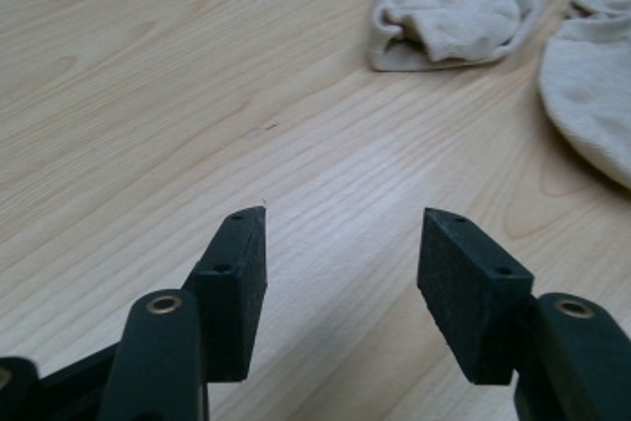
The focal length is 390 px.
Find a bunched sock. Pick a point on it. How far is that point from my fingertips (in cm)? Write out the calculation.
Where the fingertips would meet: at (341, 239), depth ≈ 11.2 cm
Bunched sock: at (445, 31), depth ≈ 19.8 cm
Ahead = object depth − fingertip depth = 19.8 − 11.2 = 8.6 cm
Right of the fingertips ≈ 6.2 cm
Down from the fingertips ≈ -10.1 cm
Distance = √(ahead² + right² + down²) = √(8.6² + 6.2² + (-10.1)²) = 14.6 cm
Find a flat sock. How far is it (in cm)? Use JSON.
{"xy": [619, 100], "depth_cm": 19.5}
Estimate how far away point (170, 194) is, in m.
0.162
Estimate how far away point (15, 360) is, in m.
0.057
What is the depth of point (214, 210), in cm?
15.8
